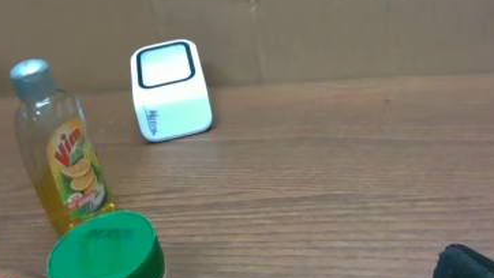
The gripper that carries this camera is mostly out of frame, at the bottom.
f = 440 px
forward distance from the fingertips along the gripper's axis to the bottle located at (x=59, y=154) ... 24.5 centimeters
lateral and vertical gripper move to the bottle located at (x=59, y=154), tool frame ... Left 13.9 centimeters; down 12.2 centimeters
